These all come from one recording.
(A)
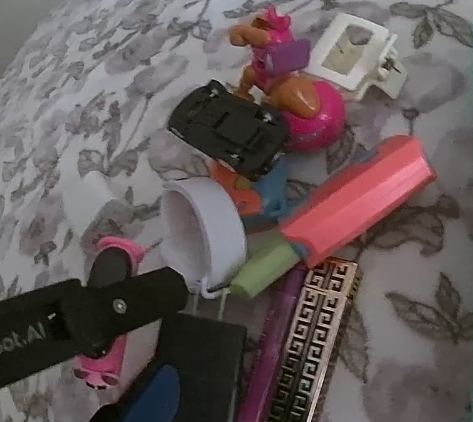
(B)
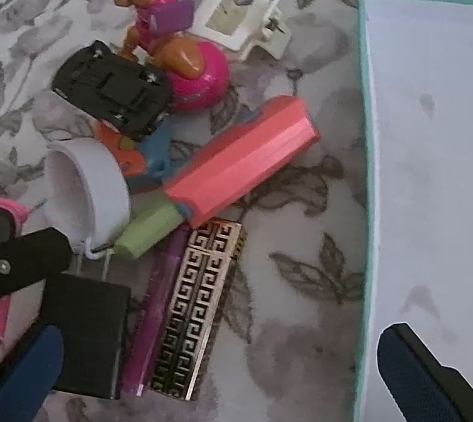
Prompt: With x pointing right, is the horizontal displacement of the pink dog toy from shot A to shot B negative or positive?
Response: Negative.

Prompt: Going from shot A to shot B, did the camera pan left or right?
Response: Right.

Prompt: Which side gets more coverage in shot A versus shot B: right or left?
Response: Left.

